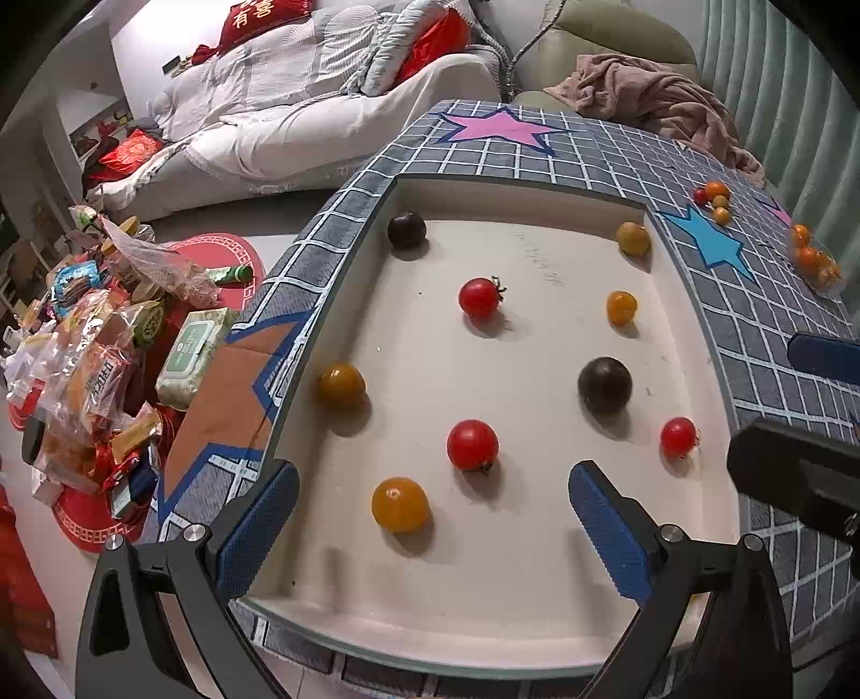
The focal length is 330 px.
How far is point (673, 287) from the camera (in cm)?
17.3
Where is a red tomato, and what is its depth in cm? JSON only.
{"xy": [472, 445], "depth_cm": 13.1}
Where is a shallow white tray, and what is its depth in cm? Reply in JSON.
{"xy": [484, 619], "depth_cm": 10.6}
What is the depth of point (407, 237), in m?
0.218
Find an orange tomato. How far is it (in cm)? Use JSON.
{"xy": [401, 504], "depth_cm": 11.9}
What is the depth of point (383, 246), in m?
0.225
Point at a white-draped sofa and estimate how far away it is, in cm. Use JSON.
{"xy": [301, 108], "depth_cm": 88.6}
